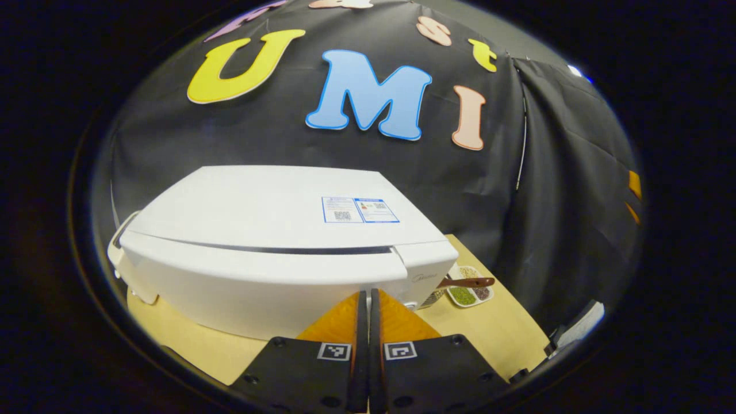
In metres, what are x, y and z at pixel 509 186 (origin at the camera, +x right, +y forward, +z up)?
(0.669, 0.672, 0.134)

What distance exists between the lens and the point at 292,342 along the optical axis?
0.202ft

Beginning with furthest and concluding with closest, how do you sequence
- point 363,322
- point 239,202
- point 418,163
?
point 418,163 > point 239,202 > point 363,322

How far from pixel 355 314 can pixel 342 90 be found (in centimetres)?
54.1

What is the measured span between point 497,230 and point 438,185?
457mm

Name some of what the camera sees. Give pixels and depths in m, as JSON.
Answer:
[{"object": "microwave oven", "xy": [270, 230], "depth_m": 0.155}, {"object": "wooden table", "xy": [494, 322], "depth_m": 0.316}]

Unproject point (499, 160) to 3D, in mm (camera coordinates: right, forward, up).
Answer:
(590, 637, 258)

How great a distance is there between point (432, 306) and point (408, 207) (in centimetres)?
32.1

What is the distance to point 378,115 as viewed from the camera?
462 mm

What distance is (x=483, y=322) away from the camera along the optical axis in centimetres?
32.3

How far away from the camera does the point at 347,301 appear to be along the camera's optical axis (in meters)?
0.122

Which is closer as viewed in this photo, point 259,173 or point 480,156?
point 259,173

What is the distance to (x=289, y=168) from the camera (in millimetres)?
319

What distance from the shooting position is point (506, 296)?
1.311 feet

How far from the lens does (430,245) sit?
0.180 meters

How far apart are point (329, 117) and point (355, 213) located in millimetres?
365

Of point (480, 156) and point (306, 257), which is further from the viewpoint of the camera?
point (480, 156)

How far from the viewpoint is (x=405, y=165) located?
555 millimetres
